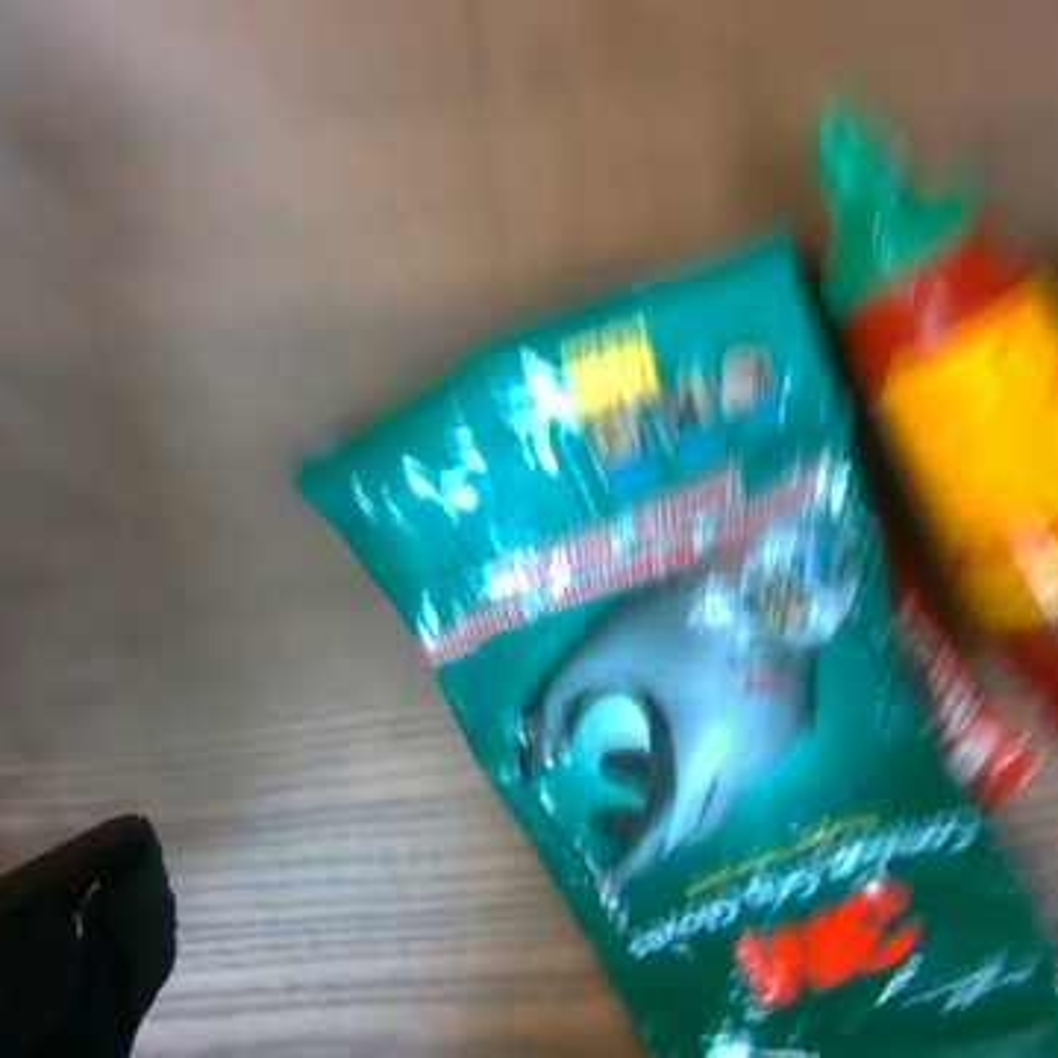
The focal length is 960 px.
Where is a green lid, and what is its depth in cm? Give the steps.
Location: (897, 221)
Endpoints: (829, 206), (973, 199)
Size in pixels = √((973 − 829)² + (206 − 199)²) = 144 px
True size ≈ 3.4 cm
Depth = focal length × true size / size in pixels = 960 × 3.4 / 144 = 22.7 cm
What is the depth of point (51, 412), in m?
0.265
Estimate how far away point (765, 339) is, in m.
0.238
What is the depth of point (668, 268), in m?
0.263
